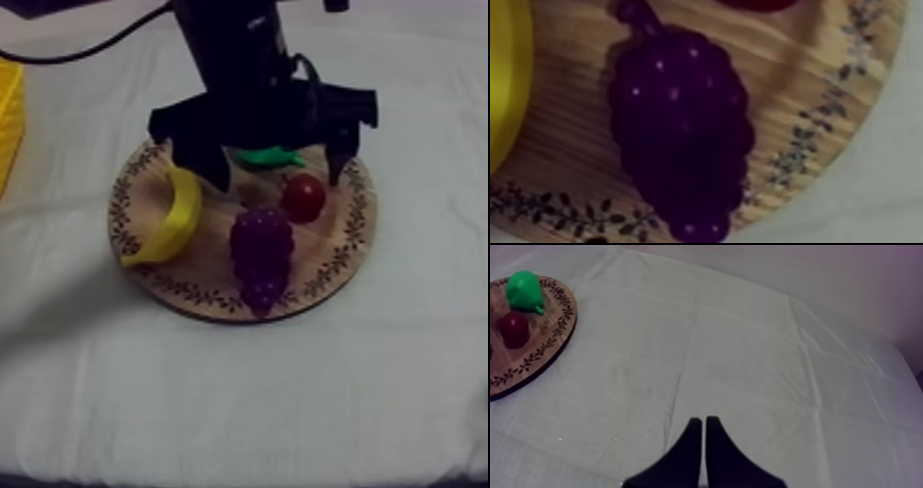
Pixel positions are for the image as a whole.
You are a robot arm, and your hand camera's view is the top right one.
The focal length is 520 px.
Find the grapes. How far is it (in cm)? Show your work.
Position in the image: (683, 138)
Opposite edges: (611, 131), (747, 120)
Apparent size = sqrt((747 - 611)**2 + (131 - 120)**2) = 136 px
Real size ~ 6.7 cm
Distance from the camera = focal length * real size / apparent size = 520 * 6.7 / 136 = 25.6 cm
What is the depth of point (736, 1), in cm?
25.1
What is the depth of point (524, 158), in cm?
26.8
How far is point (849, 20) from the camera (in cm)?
28.3
